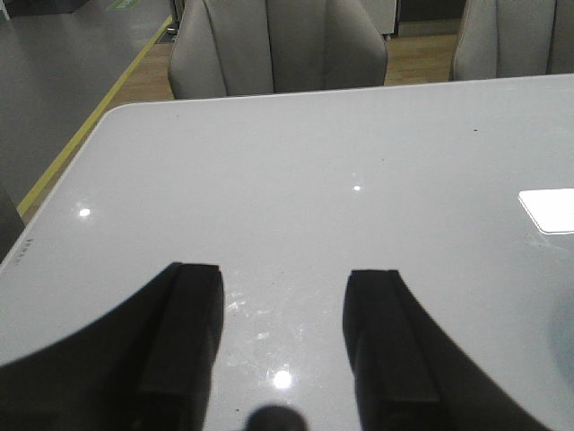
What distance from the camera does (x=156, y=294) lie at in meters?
0.097

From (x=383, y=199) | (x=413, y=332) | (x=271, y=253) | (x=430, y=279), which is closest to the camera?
(x=413, y=332)

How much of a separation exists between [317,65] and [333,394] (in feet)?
2.770

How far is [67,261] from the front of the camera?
1.671ft

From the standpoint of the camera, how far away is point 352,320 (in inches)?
4.05

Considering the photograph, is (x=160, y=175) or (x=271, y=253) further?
(x=160, y=175)

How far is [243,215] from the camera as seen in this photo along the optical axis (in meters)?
0.554

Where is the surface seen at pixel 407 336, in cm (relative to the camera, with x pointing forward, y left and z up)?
(8.7, -2.3, -2.7)

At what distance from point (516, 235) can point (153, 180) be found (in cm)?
47.2

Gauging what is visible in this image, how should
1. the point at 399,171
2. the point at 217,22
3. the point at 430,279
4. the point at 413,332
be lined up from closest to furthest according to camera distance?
the point at 413,332 < the point at 430,279 < the point at 399,171 < the point at 217,22

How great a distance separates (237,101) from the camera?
818 millimetres

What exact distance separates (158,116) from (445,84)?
527 millimetres

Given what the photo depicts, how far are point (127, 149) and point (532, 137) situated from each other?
2.027ft

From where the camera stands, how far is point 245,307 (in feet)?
1.438

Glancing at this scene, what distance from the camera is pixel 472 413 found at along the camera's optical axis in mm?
67

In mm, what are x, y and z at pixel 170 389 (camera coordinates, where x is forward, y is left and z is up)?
(74, 20, -32)

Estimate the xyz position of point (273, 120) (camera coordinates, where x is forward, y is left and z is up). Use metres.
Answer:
(0.752, 0.025, 0.128)

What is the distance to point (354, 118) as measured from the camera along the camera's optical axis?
0.740 m

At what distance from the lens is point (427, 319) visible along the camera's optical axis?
9.3cm

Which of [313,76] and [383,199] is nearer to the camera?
[383,199]

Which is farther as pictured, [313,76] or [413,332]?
[313,76]

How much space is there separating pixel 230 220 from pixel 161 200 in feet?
0.358

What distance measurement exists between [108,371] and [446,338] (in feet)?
0.201
